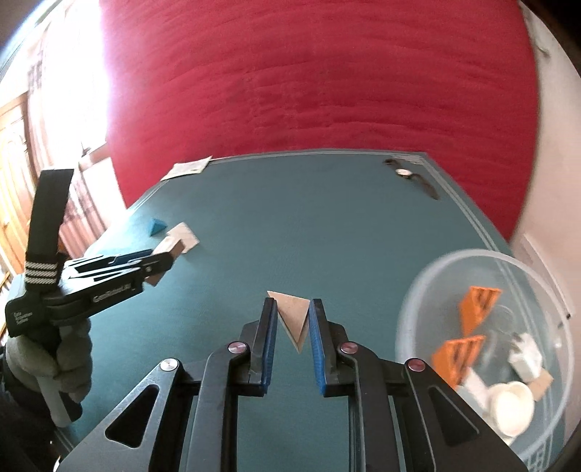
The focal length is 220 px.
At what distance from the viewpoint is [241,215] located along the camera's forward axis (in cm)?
35.2

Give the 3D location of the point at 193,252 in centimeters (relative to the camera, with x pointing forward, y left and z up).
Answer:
(29.5, 13.8, -1.0)

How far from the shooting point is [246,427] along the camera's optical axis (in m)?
0.125

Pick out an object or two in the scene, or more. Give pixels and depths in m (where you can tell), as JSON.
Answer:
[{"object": "clear plastic bowl", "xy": [428, 286]}, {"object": "wooden triangle", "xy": [292, 314], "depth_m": 0.121}]

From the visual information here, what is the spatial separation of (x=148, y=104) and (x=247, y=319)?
2.671 feet

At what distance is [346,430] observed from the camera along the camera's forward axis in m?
0.116

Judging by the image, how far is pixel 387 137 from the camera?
52.1cm

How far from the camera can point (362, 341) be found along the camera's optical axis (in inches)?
6.81

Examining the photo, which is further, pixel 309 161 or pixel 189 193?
pixel 309 161

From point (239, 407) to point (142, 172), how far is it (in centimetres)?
91.4

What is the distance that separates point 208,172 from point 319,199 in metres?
0.343

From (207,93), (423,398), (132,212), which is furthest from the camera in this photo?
(207,93)

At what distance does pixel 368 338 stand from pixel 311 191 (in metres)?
0.276

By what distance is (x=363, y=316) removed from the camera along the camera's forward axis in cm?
19.2

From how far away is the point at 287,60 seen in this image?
0.442 m

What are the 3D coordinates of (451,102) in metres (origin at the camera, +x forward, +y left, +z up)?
(0.400, -0.443, 0.393)

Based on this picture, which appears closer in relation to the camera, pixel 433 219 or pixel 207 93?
pixel 433 219

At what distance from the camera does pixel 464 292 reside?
0.180 metres
